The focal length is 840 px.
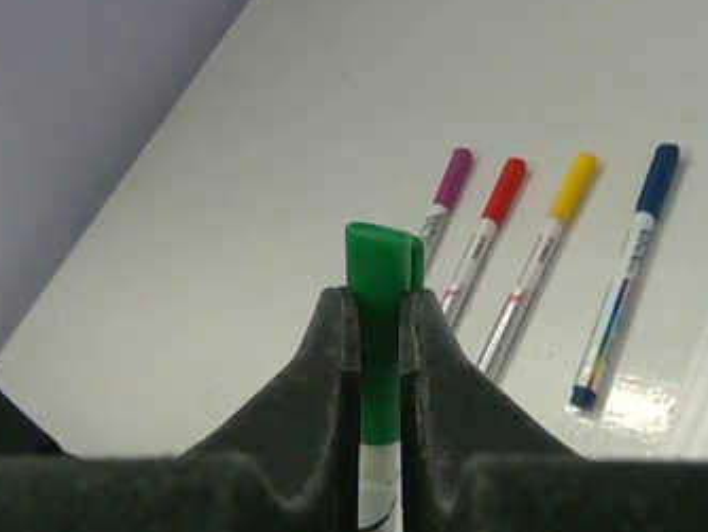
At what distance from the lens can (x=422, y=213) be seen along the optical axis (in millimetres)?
505

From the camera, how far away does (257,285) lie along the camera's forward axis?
1.859 feet

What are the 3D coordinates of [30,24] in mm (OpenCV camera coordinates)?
(-292, -219, 750)

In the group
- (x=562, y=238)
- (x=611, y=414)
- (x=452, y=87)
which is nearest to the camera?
(x=611, y=414)

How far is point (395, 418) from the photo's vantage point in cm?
13.5

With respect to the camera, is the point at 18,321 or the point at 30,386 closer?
the point at 30,386

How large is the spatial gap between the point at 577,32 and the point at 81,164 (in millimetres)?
496

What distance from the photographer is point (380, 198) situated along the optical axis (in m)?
0.540

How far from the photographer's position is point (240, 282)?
0.581m

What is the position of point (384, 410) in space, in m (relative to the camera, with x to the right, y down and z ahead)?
(0.005, 0.023, 0.133)

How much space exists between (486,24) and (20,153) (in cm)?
44.2

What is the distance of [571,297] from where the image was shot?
404 mm

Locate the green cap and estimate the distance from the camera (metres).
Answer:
(382,261), 0.141 metres

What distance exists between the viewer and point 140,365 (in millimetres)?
598

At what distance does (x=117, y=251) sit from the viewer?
0.721m

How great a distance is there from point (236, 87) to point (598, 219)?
44.0 cm

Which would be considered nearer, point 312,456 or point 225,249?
point 312,456
